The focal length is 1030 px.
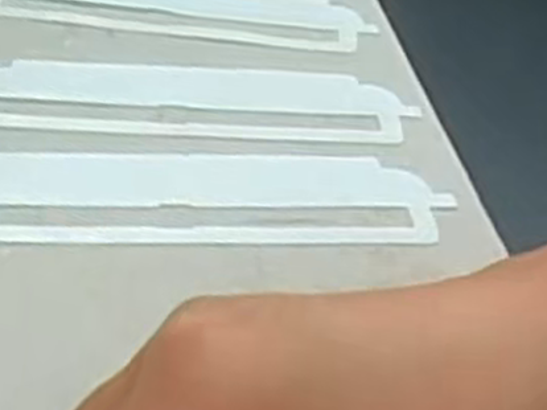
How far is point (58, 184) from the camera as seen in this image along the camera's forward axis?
37.4cm

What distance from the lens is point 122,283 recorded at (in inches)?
13.43

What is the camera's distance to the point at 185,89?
1.419ft

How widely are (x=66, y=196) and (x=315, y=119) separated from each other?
0.11 meters

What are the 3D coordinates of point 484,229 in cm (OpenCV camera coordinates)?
(7.5, 0.8, 37.7)

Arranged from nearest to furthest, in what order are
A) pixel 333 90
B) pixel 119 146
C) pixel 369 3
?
pixel 119 146 → pixel 333 90 → pixel 369 3

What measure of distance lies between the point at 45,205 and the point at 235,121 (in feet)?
0.30

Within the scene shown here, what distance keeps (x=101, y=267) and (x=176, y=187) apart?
0.05 m

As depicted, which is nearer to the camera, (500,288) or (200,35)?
(500,288)

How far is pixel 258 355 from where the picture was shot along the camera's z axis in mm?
216

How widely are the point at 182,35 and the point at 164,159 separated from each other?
9.4 centimetres

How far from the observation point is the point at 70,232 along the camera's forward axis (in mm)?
355

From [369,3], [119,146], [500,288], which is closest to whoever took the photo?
[500,288]

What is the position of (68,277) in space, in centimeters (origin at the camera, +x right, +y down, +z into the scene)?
(-6.8, 2.4, 34.1)

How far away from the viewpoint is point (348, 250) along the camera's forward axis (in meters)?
0.36

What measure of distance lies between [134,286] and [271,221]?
58 millimetres

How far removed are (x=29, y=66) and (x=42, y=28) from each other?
3.6 centimetres

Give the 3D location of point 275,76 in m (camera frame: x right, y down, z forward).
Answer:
(0.001, -0.057, 0.450)

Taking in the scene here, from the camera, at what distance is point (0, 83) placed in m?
0.42

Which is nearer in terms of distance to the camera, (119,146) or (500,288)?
(500,288)

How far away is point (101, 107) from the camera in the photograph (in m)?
0.41

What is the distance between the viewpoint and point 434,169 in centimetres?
40.3
